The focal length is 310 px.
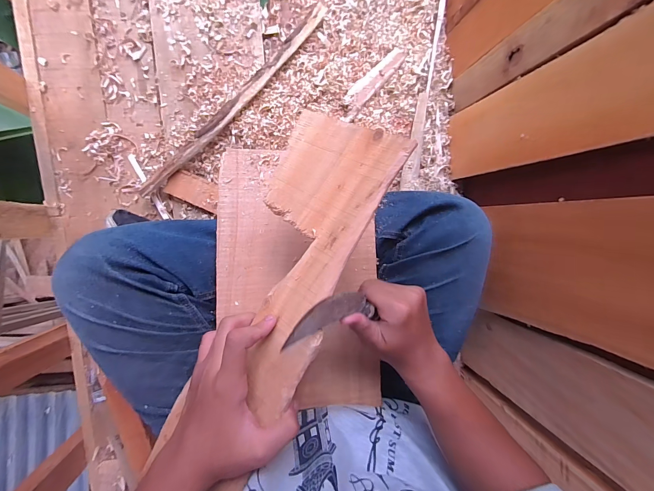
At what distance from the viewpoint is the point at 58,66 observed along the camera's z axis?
494 millimetres

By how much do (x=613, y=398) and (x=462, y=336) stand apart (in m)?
0.160

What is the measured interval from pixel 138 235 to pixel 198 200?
0.620ft

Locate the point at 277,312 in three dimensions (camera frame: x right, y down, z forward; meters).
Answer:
(-0.045, 0.061, 0.283)

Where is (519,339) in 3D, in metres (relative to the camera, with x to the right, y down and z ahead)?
(0.287, 0.140, 0.465)

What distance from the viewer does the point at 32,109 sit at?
491 millimetres

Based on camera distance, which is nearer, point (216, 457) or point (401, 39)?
point (216, 457)

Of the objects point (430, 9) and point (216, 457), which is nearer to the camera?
point (216, 457)

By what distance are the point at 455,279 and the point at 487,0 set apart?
0.425 meters

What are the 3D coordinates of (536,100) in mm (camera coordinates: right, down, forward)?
(266, -185, 397)

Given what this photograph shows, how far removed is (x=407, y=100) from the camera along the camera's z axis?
0.572 metres

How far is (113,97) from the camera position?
513 millimetres

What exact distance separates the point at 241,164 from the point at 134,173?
0.267m

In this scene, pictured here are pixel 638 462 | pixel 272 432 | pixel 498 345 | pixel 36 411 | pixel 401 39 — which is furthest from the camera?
pixel 36 411

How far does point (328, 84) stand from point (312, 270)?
0.420m

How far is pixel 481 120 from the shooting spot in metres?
0.495

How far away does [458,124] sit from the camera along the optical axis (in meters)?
0.553

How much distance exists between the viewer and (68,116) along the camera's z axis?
1.655 feet

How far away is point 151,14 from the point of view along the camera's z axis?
0.507 meters

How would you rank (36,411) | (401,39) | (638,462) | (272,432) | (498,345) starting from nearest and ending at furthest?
(272,432)
(638,462)
(498,345)
(401,39)
(36,411)

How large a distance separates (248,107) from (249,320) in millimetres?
399

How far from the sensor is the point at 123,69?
1.677 feet

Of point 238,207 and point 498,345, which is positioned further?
point 498,345
